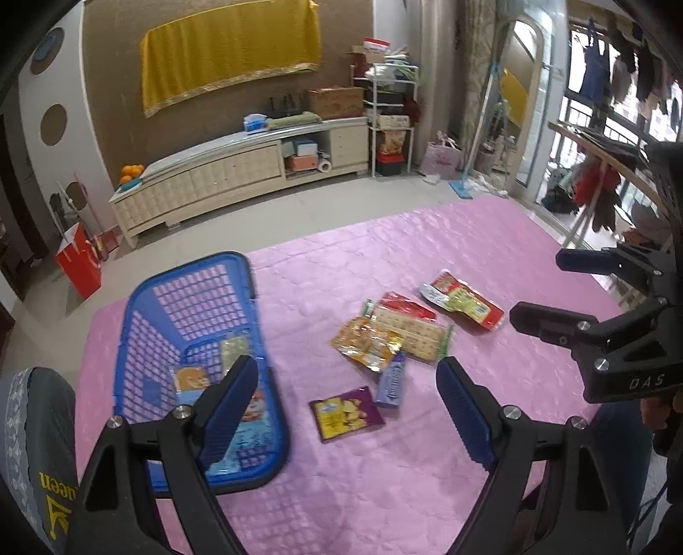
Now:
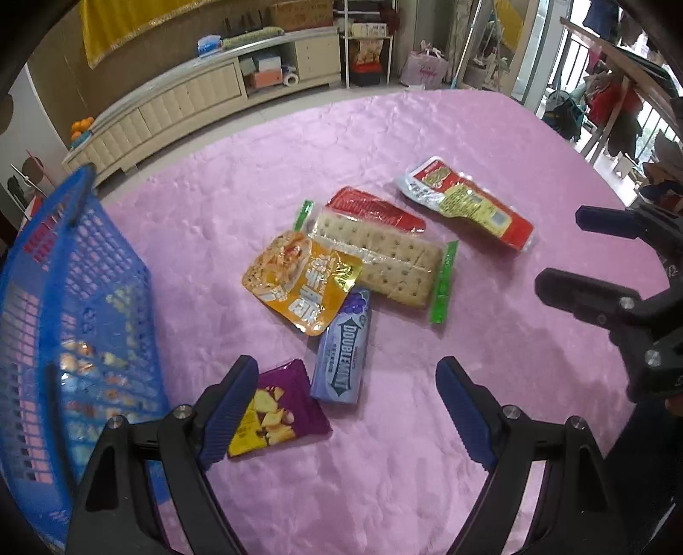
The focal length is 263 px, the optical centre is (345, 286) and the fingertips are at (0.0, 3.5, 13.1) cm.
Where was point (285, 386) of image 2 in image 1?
[361, 398]
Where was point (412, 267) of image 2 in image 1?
[428, 340]
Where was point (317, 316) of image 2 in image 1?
[379, 363]
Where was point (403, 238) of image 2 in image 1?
[423, 323]
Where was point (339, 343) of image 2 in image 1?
[391, 376]
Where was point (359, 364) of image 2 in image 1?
[402, 387]
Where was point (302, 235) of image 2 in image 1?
[368, 320]
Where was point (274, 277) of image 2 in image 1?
[352, 342]
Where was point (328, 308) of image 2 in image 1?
[385, 359]
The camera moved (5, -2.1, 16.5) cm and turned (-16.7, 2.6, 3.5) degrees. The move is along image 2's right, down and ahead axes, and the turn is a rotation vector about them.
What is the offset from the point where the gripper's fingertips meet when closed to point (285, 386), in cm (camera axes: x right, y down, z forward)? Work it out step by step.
In image 1: (361, 398)
Lens distortion: too large to triangulate
Depth ~ 16.0 cm
Right of the camera ~ -3.9 cm
Down from the camera ~ 6.5 cm
From the fingertips = (right, down, depth) - fingertips = (-3.9, 6.5, 16.0) - (0.0, 3.5, 13.1) = (-3.9, 3.0, 2.9) cm
Between the fingers? no
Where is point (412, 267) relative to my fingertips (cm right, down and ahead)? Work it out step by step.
In image 1: (428, 340)
Lens distortion: small
Without the rotation = (428, 340) rotated by (16.7, -2.6, -3.5) degrees = (415, 258)
Parallax in y = 258 - 267 = -9 px, too small to triangulate
Depth ~ 18.9 cm
Right of the camera ~ 5.0 cm
Down from the camera ~ -1.4 cm
From the fingertips = (right, down, depth) - fingertips = (5.0, -1.4, 18.9) - (0.0, 3.5, 13.1) = (5.0, -4.9, 5.8) cm
Between the fingers? no
